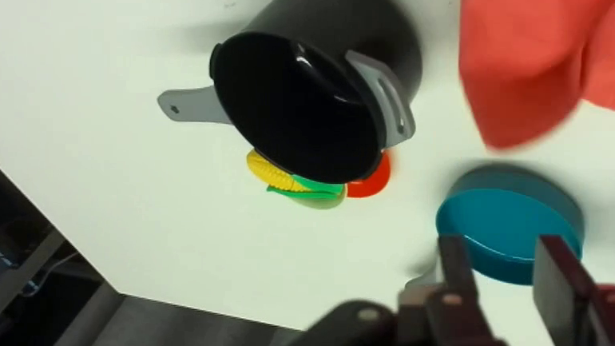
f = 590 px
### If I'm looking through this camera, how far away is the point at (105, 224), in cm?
It's roughly 82.5cm from the lens.

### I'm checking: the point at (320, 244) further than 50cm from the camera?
yep

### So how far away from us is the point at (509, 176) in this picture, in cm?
Maybe 41.6cm.

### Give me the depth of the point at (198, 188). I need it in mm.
That's 648mm.

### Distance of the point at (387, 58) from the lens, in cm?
Looks like 34.5cm.

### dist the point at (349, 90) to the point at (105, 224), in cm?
About 50.8cm, straight-line.

